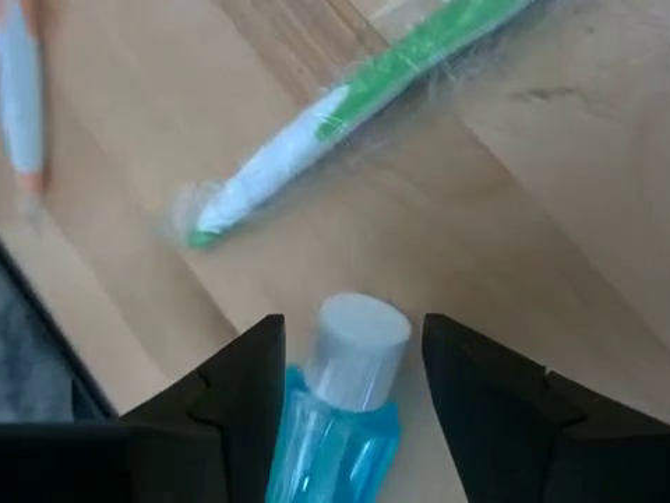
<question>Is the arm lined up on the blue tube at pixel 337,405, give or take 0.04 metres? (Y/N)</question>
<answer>Y</answer>
